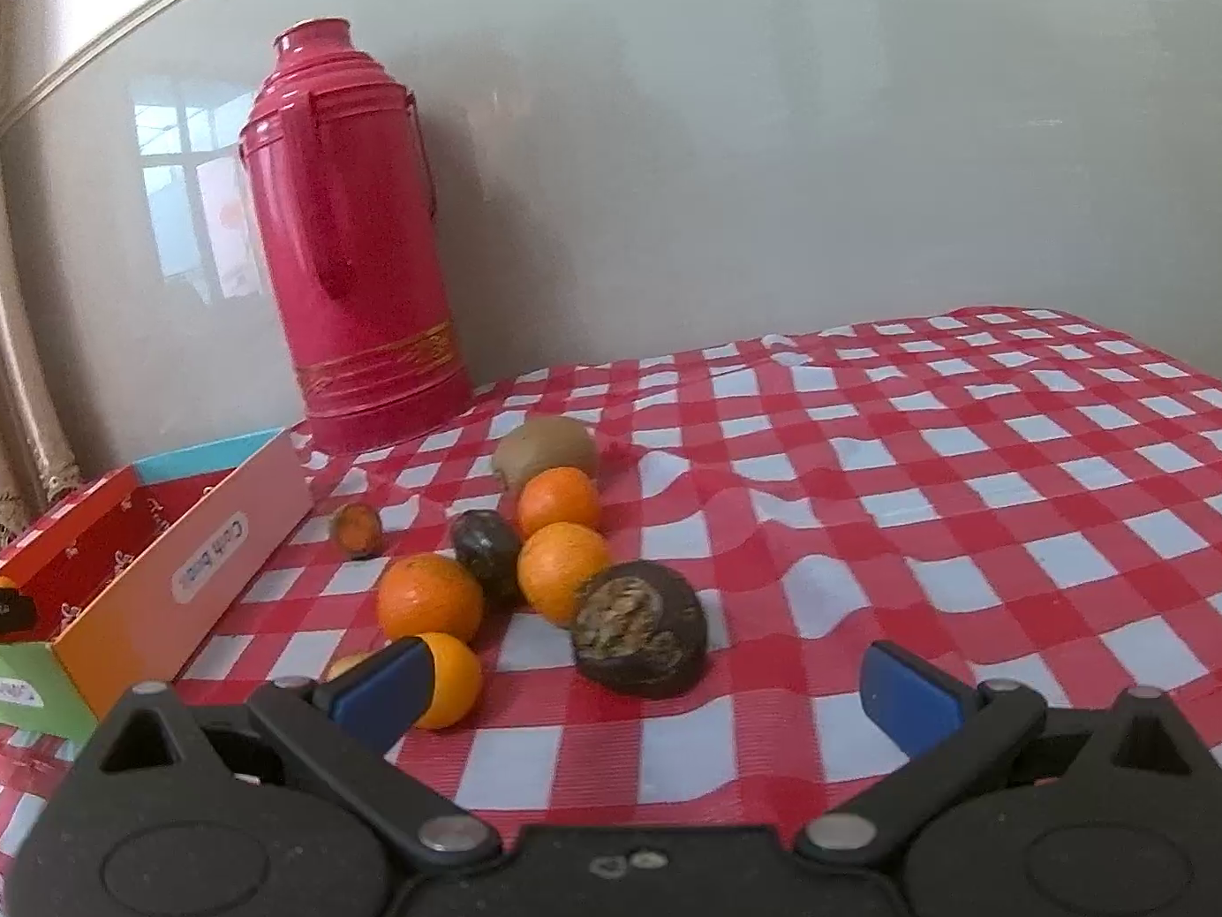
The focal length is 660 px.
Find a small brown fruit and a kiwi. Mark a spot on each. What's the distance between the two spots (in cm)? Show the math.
Small brown fruit: at (639, 625), depth ~ 20.0 cm
Kiwi: at (546, 442), depth ~ 33.5 cm
Difference across the image ~ 8.2 cm
Depth difference = 33.5 - 20.0 = 13.5 cm
Total distance = sqrt(difference across the image**2 + depth difference**2) = sqrt(8.2**2 + 13.5**2) = 15.8 cm
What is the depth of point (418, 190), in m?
0.47
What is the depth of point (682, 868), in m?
0.05
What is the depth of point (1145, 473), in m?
0.27
